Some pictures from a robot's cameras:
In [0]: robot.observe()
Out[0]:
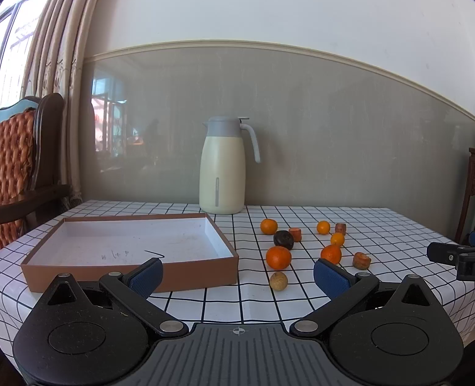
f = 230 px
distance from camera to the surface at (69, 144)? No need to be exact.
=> 66 centimetres.
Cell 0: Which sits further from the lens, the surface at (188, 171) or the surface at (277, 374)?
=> The surface at (188, 171).
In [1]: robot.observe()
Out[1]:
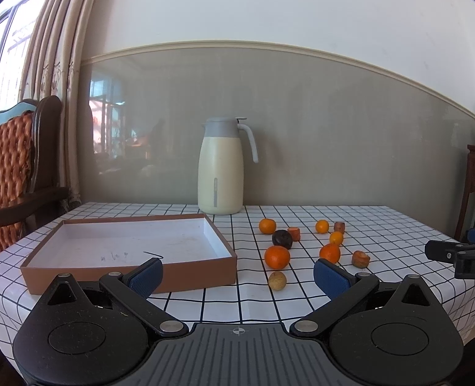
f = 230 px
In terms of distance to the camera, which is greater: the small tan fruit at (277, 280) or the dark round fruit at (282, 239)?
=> The dark round fruit.
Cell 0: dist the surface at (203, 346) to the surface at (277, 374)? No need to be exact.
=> 2 centimetres.
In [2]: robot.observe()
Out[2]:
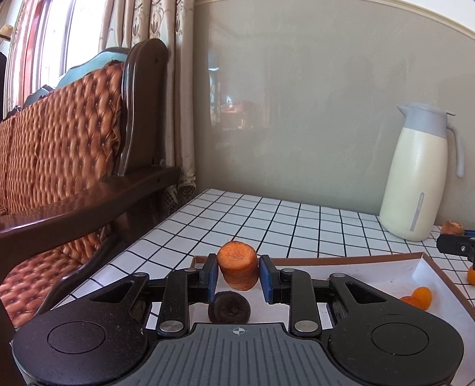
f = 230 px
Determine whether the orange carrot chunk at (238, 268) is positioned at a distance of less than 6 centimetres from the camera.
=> Nope.
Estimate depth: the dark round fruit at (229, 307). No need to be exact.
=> 20 centimetres.
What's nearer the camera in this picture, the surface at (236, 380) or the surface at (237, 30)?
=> The surface at (236, 380).
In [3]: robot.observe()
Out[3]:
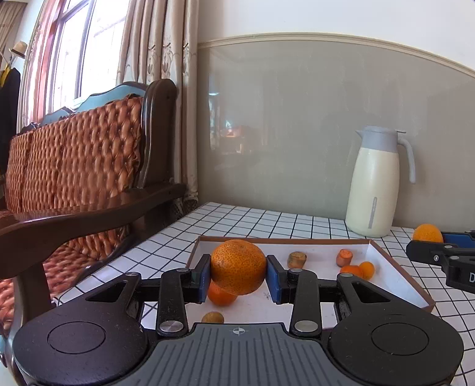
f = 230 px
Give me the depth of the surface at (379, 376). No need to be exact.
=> 3 centimetres.
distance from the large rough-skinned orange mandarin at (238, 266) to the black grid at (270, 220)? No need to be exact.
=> 50 centimetres.
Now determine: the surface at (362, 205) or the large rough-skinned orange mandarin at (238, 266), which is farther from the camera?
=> The surface at (362, 205).
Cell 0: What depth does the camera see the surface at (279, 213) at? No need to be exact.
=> 68 centimetres.
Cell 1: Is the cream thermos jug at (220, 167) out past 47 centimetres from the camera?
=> Yep.
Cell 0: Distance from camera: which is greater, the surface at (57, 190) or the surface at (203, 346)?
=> The surface at (57, 190).
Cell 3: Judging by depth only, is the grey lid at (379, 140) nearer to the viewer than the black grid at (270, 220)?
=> Yep.
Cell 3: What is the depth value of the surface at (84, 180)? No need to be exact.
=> 67 centimetres.
